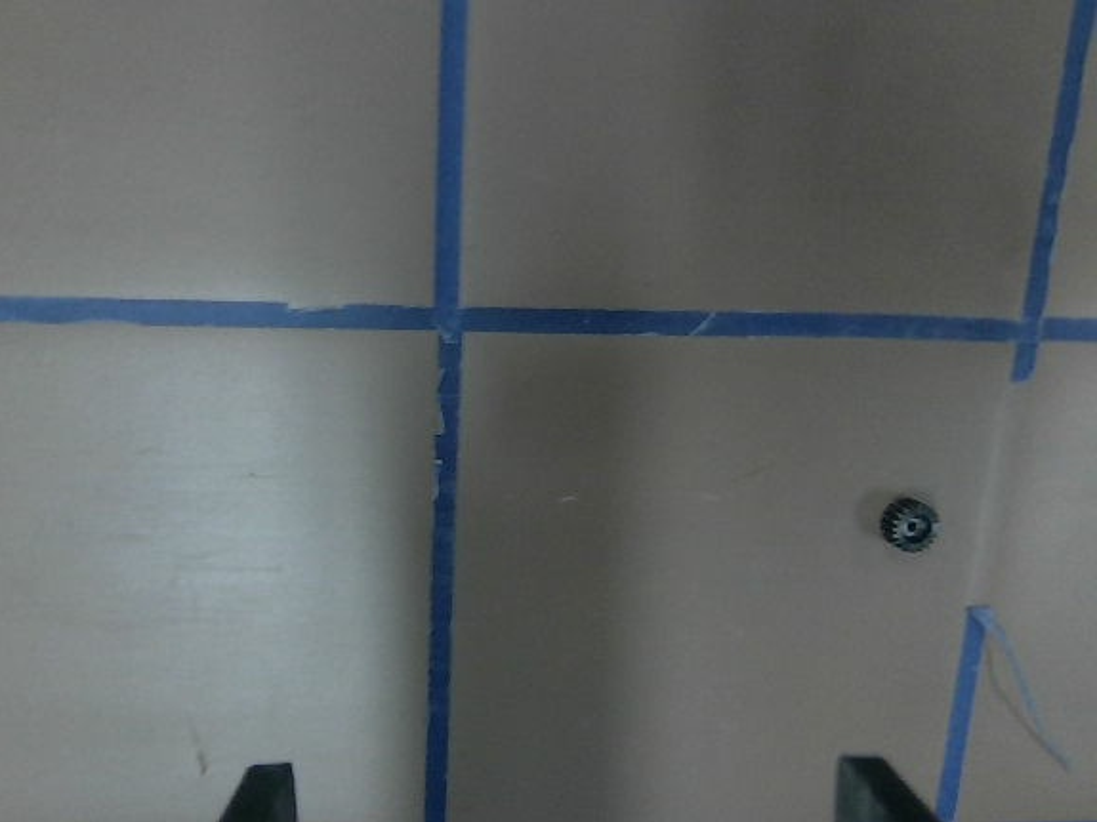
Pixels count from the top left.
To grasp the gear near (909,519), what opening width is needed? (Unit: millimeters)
25 mm
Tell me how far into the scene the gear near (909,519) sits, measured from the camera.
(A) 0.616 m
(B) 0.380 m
B
